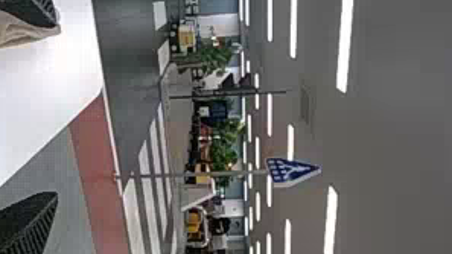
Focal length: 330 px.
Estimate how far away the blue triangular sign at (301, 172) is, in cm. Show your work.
Physical span ≈ 46.7 cm
Endpoints: (270, 172), (320, 172)
Span in the image = 320 − 270 = 50 px
Distance from the camera = focal length × physical span / span in the image = 330 × 46.7 / 50 = 308.2 cm
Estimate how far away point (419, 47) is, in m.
2.601
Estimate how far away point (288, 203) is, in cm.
750.7
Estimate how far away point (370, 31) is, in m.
3.390
